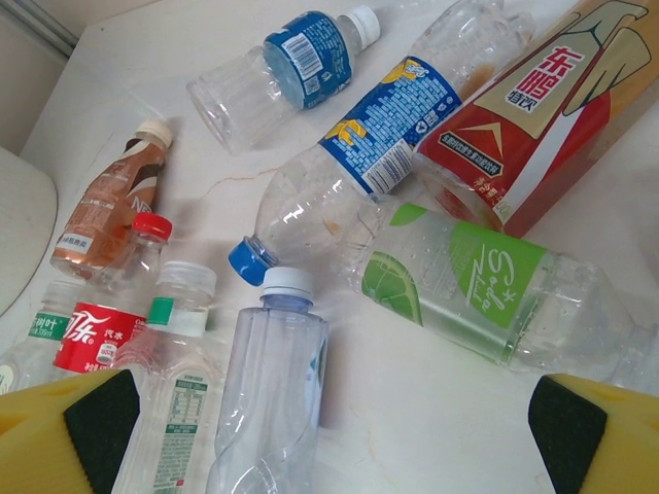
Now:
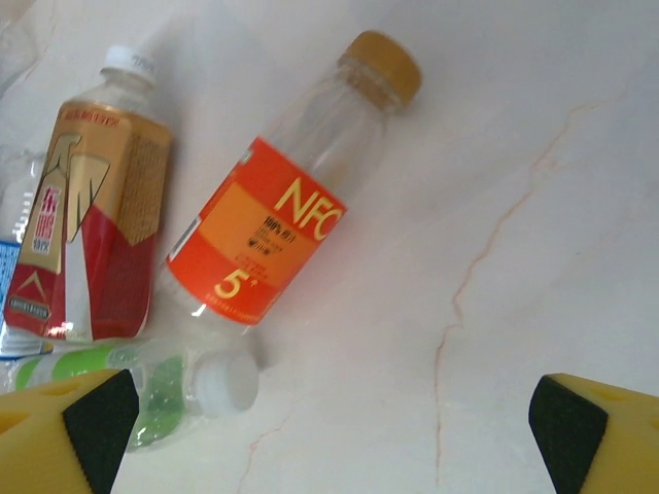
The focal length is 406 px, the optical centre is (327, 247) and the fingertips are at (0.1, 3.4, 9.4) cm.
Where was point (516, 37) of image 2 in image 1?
out of view
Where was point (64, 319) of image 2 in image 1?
[509, 186]
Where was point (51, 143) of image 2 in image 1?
[590, 5]
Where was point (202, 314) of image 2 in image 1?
out of view
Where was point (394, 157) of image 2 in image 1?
out of view
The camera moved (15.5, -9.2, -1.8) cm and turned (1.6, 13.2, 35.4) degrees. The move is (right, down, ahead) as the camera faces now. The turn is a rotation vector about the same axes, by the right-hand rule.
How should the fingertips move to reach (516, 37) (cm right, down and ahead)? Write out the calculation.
Same point in image 1: out of view, so can't triangulate
Estimated depth ≈ 20.0 cm
Right of the camera ≈ 9.4 cm
Down from the camera ≈ -10.5 cm
From the fingertips = (right, down, depth) - fingertips = (9.4, -10.5, 20.0) - (0.1, 3.4, 9.4) = (9.3, -13.9, 10.6) cm
Between the fingers? no
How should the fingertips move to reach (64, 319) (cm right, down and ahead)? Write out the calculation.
Same point in image 1: (509, 186)
Lens distortion: small
With the camera's turn undone = (509, 186) rotated by (-1.6, -13.2, -35.4) degrees = (351, 139)
Disparity in x = 351 - 64 = 287 px
Pixels from centre = 351 - 327 = 24 px
Depth = (focal length × move right - pixels from centre × move ahead) / disparity = (406 × 15.5 - 24 × (-1.8)) / 287 = (6293 - (-43.2)) / 287 = 6336.2 / 287 = 22.1 cm
Right of the camera ≈ -14.5 cm
Down from the camera ≈ 4.0 cm
From the fingertips = (right, down, depth) - fingertips = (-14.5, 4.0, 22.1) - (0.1, 3.4, 9.4) = (-14.6, 0.6, 12.7) cm
Between the fingers? no
